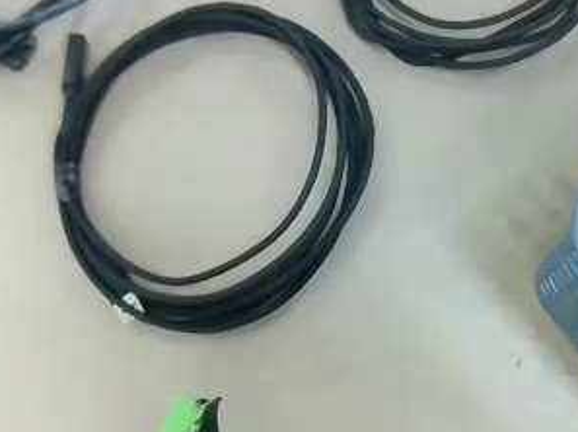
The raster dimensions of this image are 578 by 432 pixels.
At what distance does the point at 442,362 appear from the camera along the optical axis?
32.9 centimetres

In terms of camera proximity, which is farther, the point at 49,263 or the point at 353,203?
the point at 49,263

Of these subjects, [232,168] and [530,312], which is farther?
[232,168]

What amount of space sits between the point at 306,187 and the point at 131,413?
0.145m

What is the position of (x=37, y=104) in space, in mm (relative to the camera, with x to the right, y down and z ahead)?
(-147, -63, 388)

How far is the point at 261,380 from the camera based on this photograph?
34.0 centimetres

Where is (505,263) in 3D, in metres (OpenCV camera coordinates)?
(0.106, 0.024, 0.334)

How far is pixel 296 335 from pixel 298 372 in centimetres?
1.8

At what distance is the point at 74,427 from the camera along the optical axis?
1.141 ft

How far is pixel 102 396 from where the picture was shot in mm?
349

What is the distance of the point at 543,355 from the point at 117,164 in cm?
24.2

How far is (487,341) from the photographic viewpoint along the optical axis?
0.328m

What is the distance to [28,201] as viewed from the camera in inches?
14.82

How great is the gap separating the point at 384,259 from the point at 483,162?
71 mm

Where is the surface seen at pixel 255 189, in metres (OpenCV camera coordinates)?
(-0.017, -0.013, 0.360)

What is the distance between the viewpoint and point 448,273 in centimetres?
33.7

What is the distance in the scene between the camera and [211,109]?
0.372 meters

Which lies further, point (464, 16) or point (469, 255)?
point (464, 16)

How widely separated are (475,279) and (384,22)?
141mm

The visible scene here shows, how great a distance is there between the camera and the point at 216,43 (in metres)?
0.380

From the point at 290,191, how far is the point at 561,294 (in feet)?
0.474
